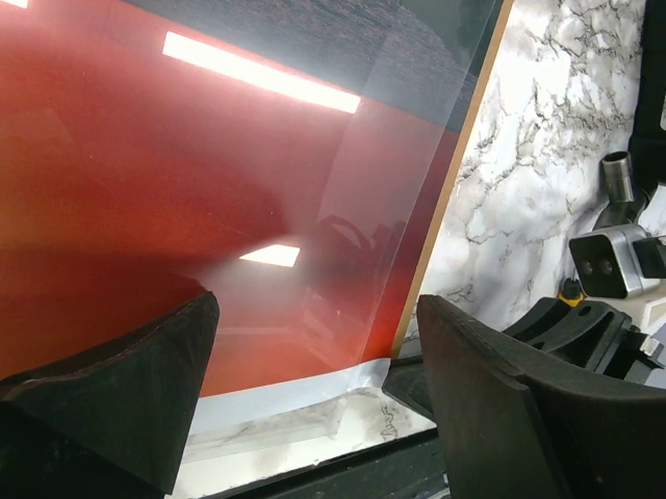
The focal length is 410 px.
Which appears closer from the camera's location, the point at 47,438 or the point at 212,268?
the point at 47,438

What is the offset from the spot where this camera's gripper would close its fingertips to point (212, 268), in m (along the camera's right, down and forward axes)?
(-0.039, -0.013, 0.002)

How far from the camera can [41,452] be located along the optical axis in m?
0.061

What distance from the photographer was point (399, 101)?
0.584 ft

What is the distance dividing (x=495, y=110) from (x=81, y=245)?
0.212 metres

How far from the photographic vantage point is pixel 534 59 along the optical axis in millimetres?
233

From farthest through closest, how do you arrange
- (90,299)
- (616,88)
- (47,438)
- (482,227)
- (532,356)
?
(616,88)
(482,227)
(90,299)
(532,356)
(47,438)

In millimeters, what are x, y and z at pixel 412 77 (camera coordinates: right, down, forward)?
(34, -78, 178)

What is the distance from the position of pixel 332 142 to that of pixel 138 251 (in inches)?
3.27

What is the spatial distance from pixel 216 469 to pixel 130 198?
0.135 meters

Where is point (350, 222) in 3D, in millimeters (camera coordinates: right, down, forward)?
(7, -14, 185)

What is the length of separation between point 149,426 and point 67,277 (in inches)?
2.24

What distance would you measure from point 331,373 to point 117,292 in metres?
0.119

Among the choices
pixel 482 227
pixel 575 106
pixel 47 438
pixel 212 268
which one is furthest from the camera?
pixel 575 106

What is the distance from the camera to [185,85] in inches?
4.88

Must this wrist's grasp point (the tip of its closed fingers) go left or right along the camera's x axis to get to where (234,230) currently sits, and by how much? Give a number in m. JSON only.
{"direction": "left", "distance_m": 0.031}

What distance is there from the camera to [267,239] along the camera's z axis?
0.161 m

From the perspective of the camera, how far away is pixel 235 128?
0.453ft

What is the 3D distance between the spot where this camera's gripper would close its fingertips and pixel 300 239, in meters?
0.034

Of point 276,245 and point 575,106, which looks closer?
point 276,245

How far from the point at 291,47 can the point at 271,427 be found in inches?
6.72

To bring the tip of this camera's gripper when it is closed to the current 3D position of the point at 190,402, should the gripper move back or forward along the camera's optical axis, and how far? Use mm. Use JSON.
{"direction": "back", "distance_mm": 25}

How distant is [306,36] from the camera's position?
0.142 meters

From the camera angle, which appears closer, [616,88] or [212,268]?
[212,268]

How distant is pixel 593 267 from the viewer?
25.5 centimetres

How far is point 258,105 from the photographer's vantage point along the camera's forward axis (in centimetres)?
14.0

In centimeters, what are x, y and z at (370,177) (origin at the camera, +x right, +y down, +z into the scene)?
(1.6, -3.5, 18.4)
